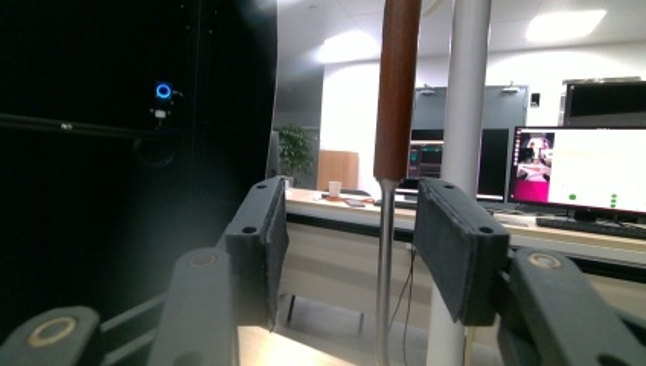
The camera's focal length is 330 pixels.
Measured from the camera, the farther of the spot at pixel (28, 102) and the spot at pixel (329, 293) is the spot at pixel (329, 293).
Looking through the camera, the spot at pixel (604, 110) is about 3.39 m away.
Of the spot at pixel (172, 37) and the spot at pixel (15, 298), the one with the larger depth is the spot at pixel (172, 37).
The actual distance between the spot at pixel (172, 37) and the spot at pixel (90, 182) is close to 0.70 m.
Between the spot at pixel (206, 208) and the spot at pixel (90, 182), the object deeper in the scene is the spot at pixel (206, 208).
The 3D distance between the spot at pixel (28, 102) and the spot at pixel (604, 110) comes to 4.54 m.
Measured in 3D, the distance from the spot at pixel (15, 298) to the spot at pixel (206, 208) is 0.68 m.
